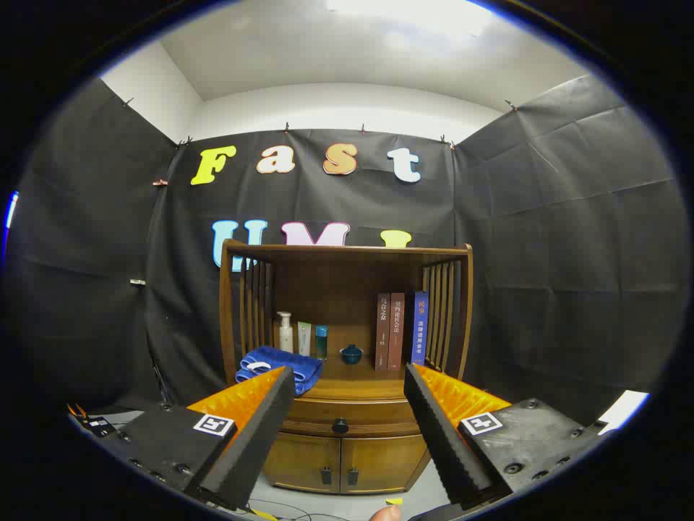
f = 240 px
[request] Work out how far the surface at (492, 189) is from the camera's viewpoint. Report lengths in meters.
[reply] The surface at (492, 189) sits about 1.021 meters away.
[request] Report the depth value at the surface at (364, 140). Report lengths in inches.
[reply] The camera is 55.0 inches from the surface at (364, 140).
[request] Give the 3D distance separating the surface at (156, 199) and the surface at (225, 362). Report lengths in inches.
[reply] Estimated: 53.8 inches.
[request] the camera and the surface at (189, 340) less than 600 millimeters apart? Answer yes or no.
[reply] No
